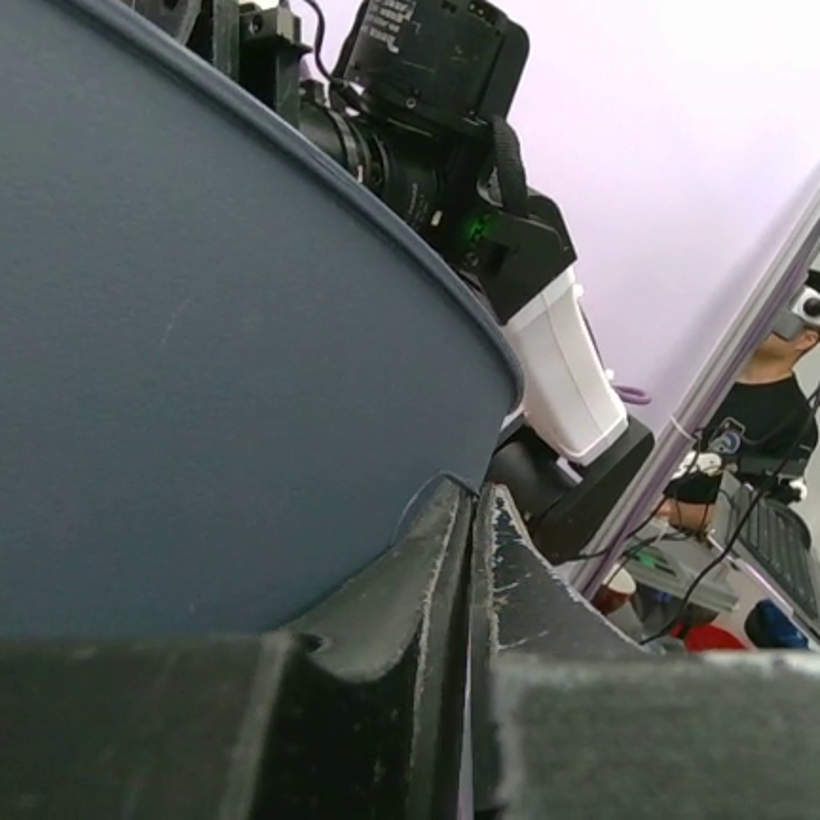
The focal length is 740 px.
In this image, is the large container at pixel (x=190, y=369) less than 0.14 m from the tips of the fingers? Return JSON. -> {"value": true}
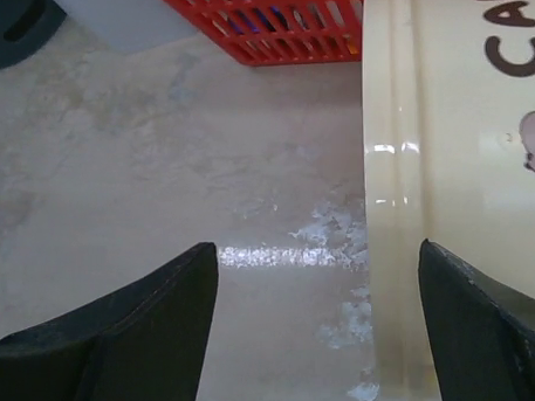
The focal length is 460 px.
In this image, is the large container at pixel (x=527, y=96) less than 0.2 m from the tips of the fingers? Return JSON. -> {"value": true}
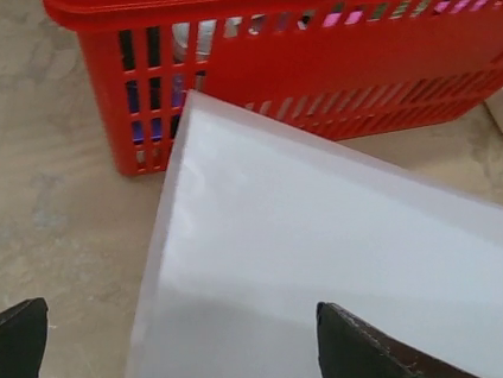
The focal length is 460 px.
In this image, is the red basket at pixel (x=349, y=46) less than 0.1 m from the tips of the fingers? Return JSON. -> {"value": false}
